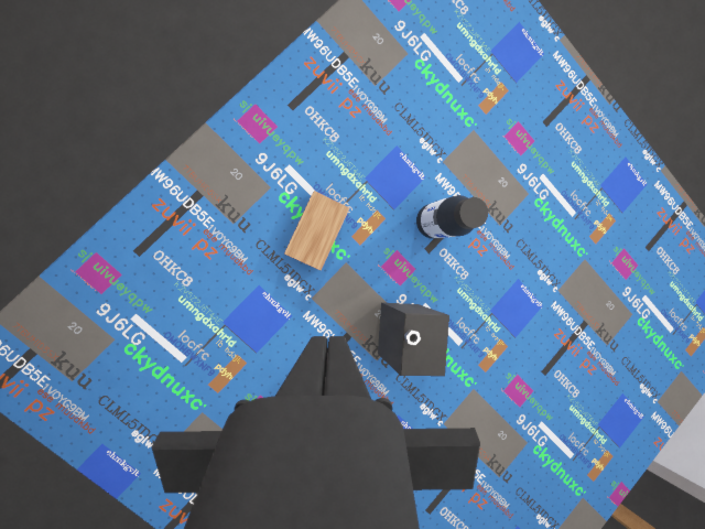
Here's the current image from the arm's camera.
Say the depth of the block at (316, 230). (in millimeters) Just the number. 424
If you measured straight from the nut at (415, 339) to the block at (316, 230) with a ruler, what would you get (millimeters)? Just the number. 157
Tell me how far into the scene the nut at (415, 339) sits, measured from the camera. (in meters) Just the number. 0.377
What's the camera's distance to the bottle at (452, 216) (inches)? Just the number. 15.3
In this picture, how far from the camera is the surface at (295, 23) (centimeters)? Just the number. 120.6
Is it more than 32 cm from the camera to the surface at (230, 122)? Yep
